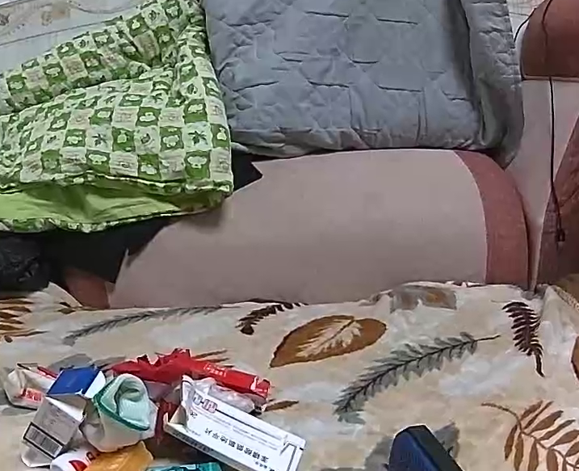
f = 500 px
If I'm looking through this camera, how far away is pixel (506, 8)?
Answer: 29.6 in
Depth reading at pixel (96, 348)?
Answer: 23.0 in
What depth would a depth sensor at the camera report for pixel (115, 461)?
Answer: 13.1 in
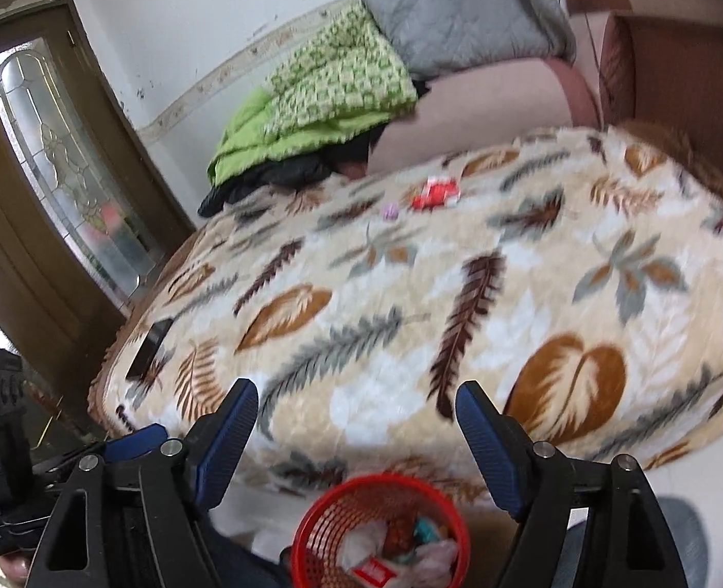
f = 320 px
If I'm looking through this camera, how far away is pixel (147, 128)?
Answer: 43.4 in
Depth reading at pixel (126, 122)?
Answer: 39.1 in
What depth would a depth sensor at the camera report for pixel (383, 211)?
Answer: 24.0 in
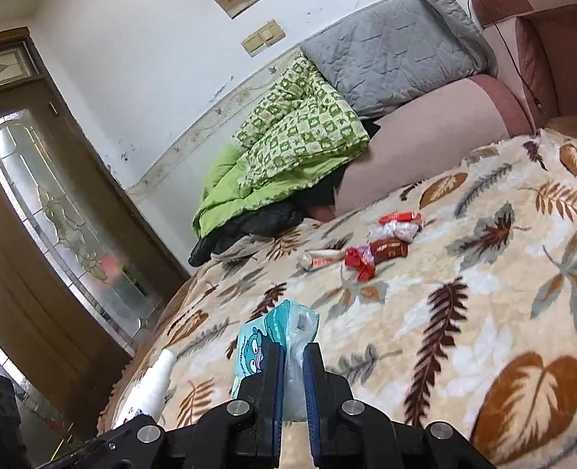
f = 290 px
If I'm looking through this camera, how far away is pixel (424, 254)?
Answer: 18.0 in
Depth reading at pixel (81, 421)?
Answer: 28.7 in
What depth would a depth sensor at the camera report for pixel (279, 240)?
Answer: 35.9 in
